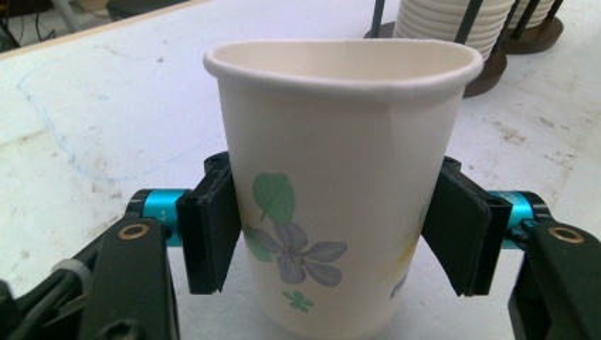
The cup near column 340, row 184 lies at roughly 6.2 centimeters from the camera.
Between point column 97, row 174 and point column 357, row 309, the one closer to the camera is point column 357, row 309.
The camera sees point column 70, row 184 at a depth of 16.0 centimeters.
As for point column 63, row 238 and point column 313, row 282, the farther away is point column 63, row 238.
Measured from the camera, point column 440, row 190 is 8.4 centimeters away.
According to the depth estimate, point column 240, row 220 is 9.1 centimeters from the camera.
